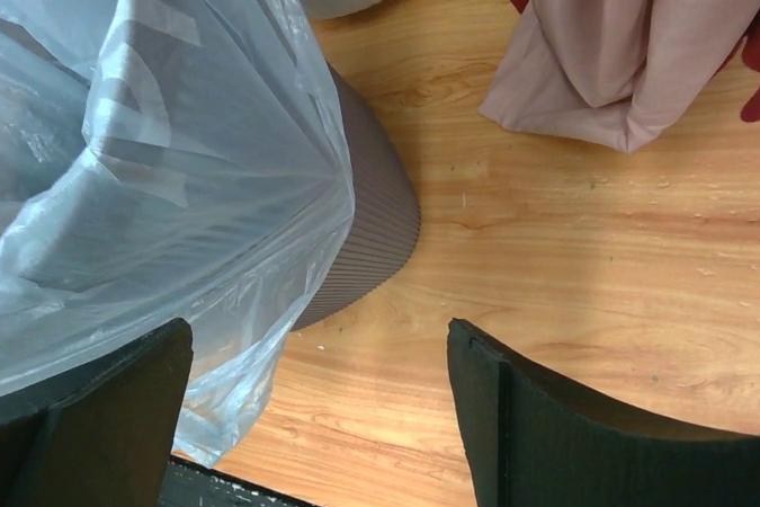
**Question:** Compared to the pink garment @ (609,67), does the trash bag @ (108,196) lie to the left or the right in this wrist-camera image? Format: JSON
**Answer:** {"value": "left"}

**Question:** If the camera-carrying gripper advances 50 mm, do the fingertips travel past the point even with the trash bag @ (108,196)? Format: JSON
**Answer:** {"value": true}

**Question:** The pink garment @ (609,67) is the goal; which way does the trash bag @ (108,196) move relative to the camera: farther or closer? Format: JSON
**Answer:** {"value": "farther"}

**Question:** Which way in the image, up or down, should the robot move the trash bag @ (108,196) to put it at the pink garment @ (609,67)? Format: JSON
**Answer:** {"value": "up"}

